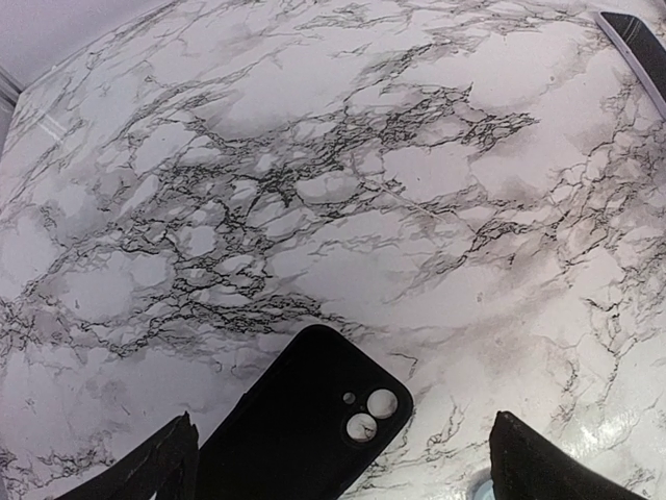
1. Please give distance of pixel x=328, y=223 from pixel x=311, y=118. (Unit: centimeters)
That's roughly 8.3 centimeters.
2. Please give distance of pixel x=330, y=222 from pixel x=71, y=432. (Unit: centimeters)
That's roughly 25.5 centimeters.
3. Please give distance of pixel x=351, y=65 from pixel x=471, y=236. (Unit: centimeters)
That's roughly 16.3 centimeters.
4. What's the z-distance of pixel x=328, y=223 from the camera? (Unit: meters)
About 0.214 meters from the camera.
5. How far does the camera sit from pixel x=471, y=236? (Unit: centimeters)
20.2 centimeters.
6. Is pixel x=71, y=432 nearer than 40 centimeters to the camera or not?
Yes.
